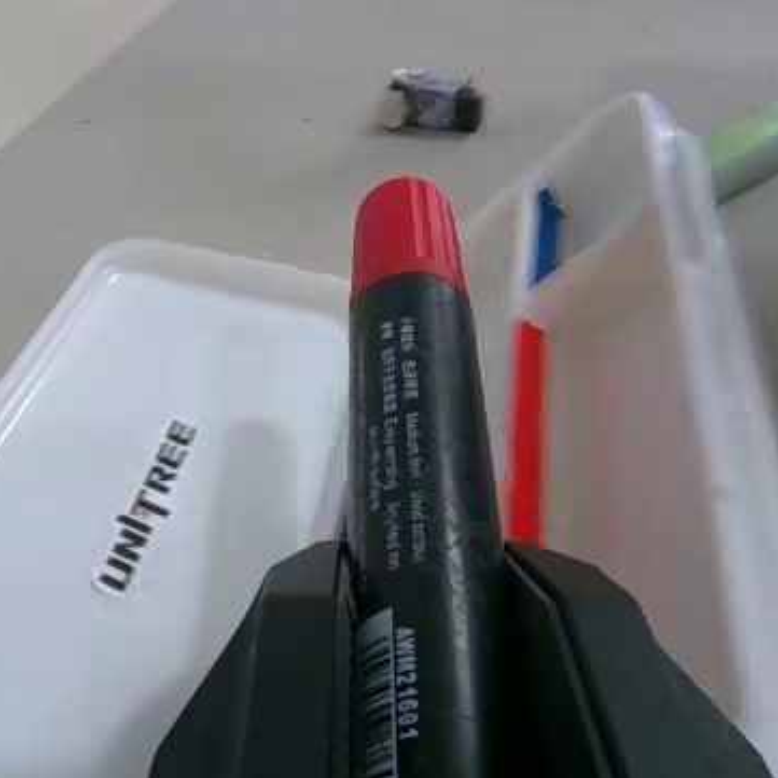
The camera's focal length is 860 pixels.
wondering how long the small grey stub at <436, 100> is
about 4.1 centimeters
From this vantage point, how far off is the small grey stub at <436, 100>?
about 34.4 centimeters
